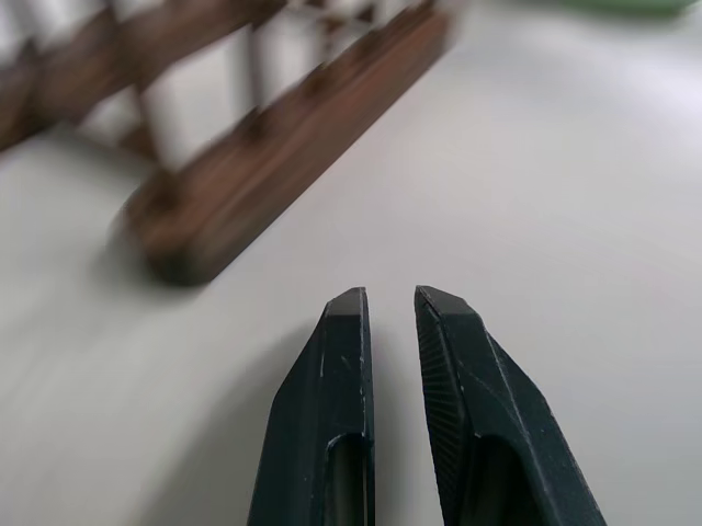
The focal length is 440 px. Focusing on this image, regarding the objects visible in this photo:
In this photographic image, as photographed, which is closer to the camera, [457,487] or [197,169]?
[457,487]

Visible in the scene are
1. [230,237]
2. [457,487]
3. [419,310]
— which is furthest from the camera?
[230,237]

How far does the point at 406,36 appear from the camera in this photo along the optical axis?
0.650 ft

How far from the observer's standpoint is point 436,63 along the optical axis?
0.238 m

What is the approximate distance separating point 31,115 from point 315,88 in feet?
0.341

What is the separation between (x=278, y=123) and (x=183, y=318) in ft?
0.227

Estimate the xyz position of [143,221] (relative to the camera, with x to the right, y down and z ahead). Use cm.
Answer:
(-5.5, -1.1, 11.2)

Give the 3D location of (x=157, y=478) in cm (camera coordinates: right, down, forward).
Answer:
(-4.2, 4.6, 9.2)

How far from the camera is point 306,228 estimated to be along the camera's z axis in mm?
148

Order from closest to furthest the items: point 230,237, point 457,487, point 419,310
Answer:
point 457,487
point 419,310
point 230,237

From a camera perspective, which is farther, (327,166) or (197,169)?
(327,166)

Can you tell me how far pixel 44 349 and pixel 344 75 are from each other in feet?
0.447

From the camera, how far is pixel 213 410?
103 mm

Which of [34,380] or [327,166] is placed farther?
[327,166]

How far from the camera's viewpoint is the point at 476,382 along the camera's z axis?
0.066m

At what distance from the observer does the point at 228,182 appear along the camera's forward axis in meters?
0.124

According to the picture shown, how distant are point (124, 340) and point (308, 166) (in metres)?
0.083

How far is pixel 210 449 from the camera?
0.315 feet

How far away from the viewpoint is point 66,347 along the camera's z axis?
4.32 inches

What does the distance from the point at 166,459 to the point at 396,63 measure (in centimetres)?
17.5

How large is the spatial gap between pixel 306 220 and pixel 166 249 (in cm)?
5.2

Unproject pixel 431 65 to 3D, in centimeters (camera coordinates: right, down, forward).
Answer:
(4.3, -10.9, 23.4)

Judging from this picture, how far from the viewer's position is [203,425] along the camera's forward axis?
0.100m
